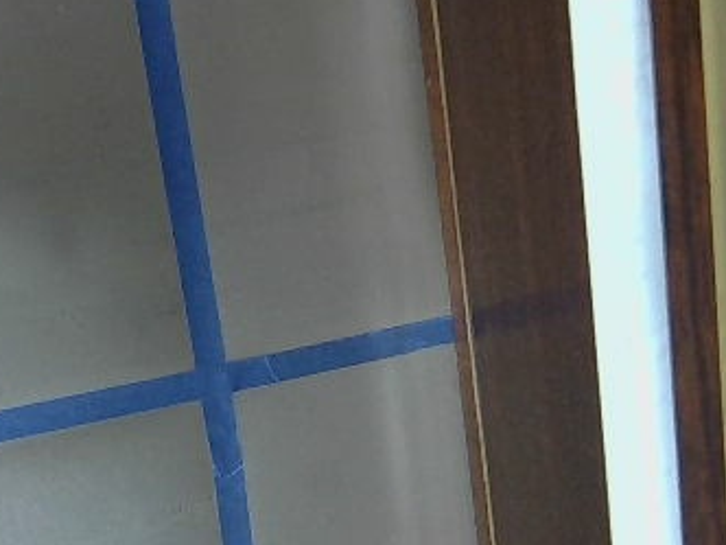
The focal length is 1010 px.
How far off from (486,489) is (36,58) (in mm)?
199

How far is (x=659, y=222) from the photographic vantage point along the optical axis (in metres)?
0.180

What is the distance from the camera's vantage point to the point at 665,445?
0.616 ft

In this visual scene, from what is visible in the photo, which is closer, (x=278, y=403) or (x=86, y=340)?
(x=86, y=340)

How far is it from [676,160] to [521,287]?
9.3 centimetres

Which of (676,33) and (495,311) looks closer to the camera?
(676,33)

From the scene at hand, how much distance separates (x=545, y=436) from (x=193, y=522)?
0.115 m

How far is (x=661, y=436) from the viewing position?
187 millimetres

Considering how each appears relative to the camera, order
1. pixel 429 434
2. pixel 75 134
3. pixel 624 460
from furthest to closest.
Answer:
pixel 429 434, pixel 75 134, pixel 624 460

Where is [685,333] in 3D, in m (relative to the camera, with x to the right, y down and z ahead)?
(0.064, 0.012, 0.211)

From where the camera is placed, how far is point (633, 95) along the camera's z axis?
0.562 ft

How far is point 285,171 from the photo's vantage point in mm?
311

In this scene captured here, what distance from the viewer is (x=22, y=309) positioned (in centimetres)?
29.2

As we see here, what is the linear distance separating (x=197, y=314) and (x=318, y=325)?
3.9cm

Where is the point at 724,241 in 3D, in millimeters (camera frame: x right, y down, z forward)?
(67, -6, 196)

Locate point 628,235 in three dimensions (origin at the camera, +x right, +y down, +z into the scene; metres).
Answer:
(0.045, -0.006, 0.177)

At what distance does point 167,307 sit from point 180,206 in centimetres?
3.1

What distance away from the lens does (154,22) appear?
11.33 inches

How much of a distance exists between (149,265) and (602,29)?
174 millimetres

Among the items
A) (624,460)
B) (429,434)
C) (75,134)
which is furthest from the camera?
(429,434)

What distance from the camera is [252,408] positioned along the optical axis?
0.324 meters

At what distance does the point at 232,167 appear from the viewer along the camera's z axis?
0.305 m

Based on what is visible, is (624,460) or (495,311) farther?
(495,311)
